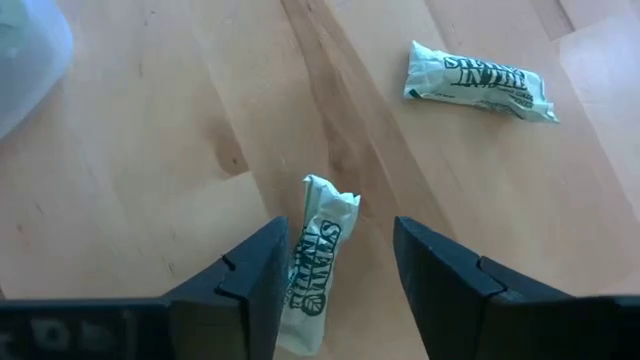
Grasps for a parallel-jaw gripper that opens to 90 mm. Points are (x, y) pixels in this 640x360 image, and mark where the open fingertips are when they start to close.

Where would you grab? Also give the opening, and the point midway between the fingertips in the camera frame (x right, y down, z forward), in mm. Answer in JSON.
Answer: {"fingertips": [[471, 137], [482, 42]], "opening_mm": 39, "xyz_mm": [61, -35, 123]}

